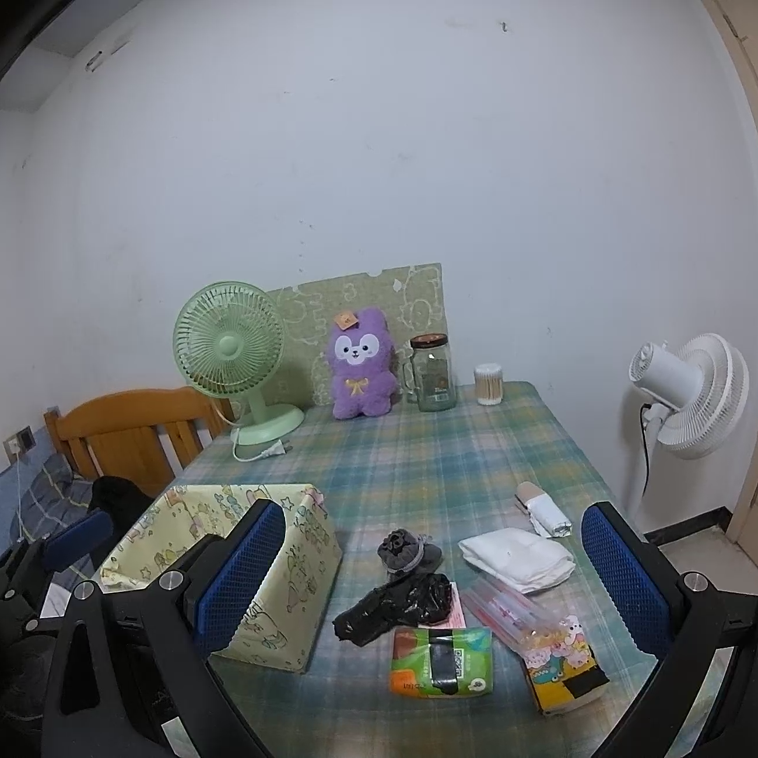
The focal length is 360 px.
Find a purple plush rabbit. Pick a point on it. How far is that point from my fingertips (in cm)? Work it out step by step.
Where the fingertips would meet: at (435, 501), depth: about 12.9 cm
Purple plush rabbit: at (360, 373), depth: about 68.4 cm
Ahead = object depth - fingertip depth = 68.4 - 12.9 = 55.5 cm
Right of the fingertips: about -14.1 cm
Down from the fingertips: about -9.1 cm
Straight-line distance = sqrt(ahead^2 + right^2 + down^2) = sqrt(55.5^2 + (-14.1)^2 + (-9.1)^2) = 58.0 cm
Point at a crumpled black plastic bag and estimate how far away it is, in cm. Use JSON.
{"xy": [400, 607], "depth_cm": 24.5}
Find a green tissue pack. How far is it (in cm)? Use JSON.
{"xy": [441, 662], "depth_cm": 20.1}
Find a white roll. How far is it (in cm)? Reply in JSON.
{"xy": [544, 511], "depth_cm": 36.2}
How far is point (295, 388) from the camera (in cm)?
79.4
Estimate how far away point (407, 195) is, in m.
0.653
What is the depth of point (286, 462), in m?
0.570
